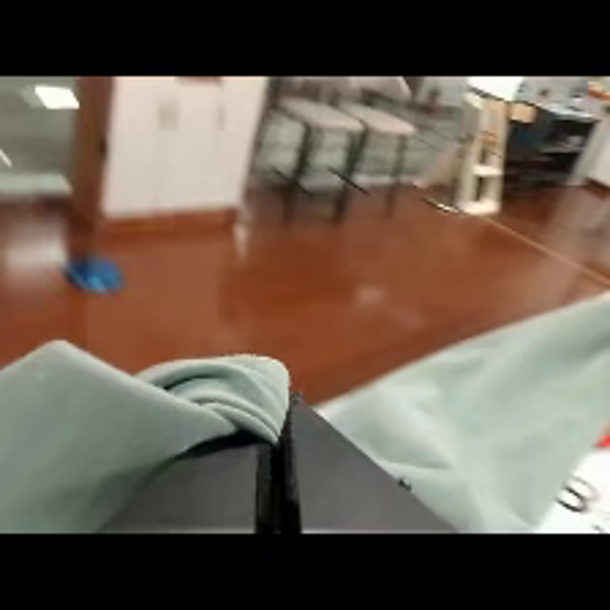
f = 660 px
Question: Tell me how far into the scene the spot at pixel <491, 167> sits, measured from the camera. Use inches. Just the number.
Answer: 146.9

